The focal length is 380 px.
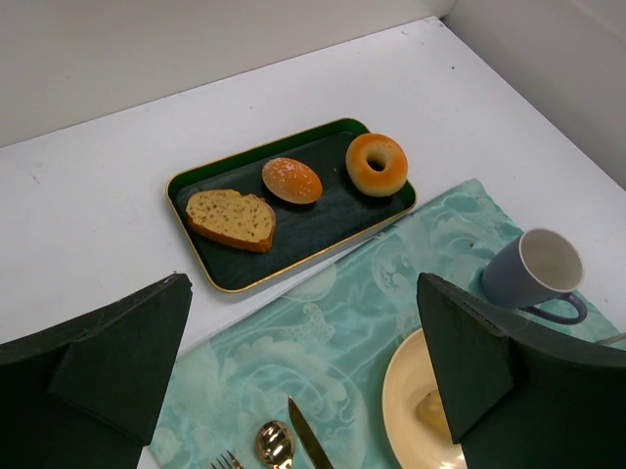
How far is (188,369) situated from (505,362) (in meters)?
0.386

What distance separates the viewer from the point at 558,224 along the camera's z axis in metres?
0.599

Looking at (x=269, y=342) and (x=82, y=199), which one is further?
(x=82, y=199)

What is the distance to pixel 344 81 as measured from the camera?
0.659m

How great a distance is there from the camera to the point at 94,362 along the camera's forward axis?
9.0 centimetres

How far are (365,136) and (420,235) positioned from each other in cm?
16.2

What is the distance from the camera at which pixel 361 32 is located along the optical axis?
28.17 inches

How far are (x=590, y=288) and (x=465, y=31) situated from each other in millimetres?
593

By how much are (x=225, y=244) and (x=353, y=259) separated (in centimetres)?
16.4

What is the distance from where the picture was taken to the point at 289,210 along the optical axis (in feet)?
1.697

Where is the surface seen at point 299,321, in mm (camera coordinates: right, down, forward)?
(-19, 96, 450)

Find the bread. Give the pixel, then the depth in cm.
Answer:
[430, 411], 41.4 cm

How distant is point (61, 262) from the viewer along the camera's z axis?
1.425 feet

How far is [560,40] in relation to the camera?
68.6cm

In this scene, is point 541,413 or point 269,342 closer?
point 541,413

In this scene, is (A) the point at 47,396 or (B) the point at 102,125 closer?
(A) the point at 47,396

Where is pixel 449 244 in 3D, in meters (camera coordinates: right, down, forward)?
(0.189, 0.007, 0.540)

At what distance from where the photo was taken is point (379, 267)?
1.642ft
